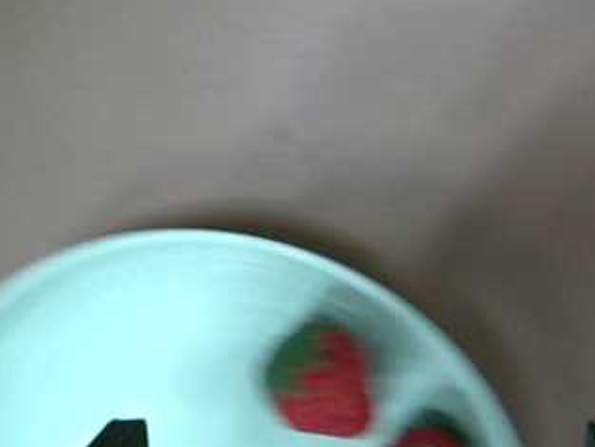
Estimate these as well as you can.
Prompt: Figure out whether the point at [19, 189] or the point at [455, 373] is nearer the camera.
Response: the point at [455, 373]

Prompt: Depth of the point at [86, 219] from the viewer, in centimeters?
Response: 25.7 cm

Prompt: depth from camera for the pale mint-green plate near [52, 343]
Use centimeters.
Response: 25.6 cm

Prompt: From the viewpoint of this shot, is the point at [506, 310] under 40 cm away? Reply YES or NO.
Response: YES

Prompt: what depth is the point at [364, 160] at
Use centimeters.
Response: 23.3 cm

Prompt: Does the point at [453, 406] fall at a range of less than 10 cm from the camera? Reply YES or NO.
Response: NO

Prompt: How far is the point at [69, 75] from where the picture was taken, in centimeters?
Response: 24.8 cm

